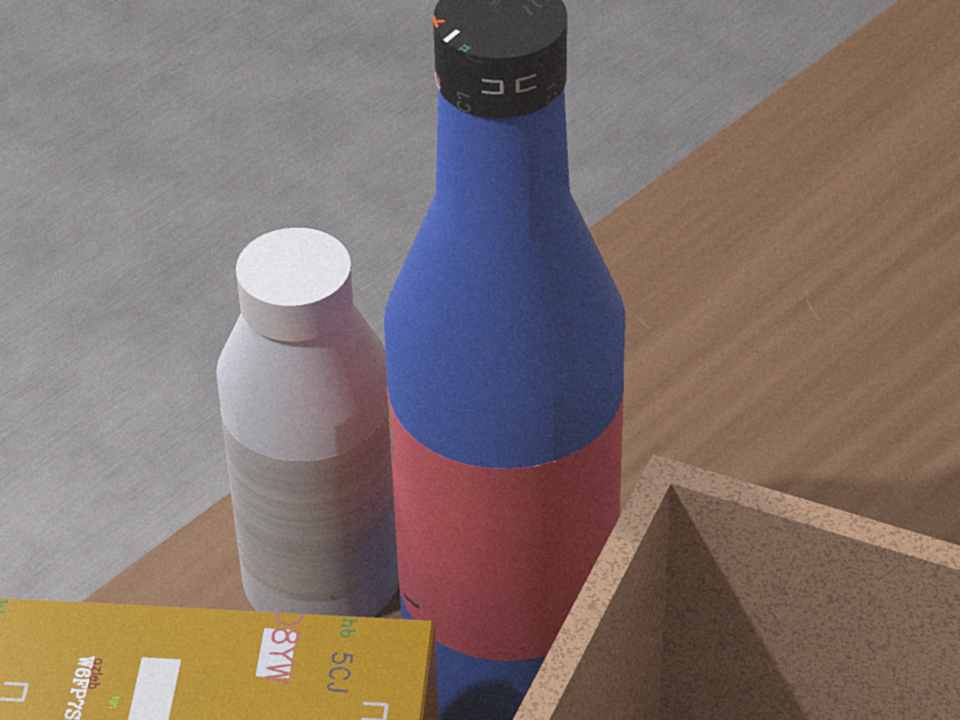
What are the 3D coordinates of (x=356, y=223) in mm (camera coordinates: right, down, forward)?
(-92, -102, 1951)

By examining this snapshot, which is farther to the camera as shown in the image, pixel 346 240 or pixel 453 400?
pixel 346 240

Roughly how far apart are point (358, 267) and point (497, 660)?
48.51 inches

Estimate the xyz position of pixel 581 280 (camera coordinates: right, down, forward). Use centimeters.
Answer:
(2.4, -1.9, 62.5)

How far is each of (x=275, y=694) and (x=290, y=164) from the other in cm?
136.5

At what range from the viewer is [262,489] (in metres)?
0.717

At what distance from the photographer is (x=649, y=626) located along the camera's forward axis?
2.149 feet

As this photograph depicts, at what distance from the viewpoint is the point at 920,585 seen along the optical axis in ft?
2.037

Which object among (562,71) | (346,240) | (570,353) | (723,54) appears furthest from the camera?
(723,54)

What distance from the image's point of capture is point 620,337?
25.27 inches

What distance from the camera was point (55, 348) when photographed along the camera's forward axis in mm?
1862

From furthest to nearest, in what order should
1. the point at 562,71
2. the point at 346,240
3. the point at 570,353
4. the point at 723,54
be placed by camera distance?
1. the point at 723,54
2. the point at 346,240
3. the point at 570,353
4. the point at 562,71

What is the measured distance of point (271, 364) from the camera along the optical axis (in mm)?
690

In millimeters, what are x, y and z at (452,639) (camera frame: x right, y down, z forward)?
(-7, 74, 697)

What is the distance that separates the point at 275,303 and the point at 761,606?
0.481 feet

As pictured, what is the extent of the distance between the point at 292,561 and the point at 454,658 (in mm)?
60

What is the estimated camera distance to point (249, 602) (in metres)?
0.765

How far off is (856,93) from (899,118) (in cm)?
2.0

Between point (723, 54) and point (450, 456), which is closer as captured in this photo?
point (450, 456)

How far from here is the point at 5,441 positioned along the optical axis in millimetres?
1798

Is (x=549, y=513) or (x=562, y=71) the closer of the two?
(x=562, y=71)

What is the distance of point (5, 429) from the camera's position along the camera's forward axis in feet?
5.926
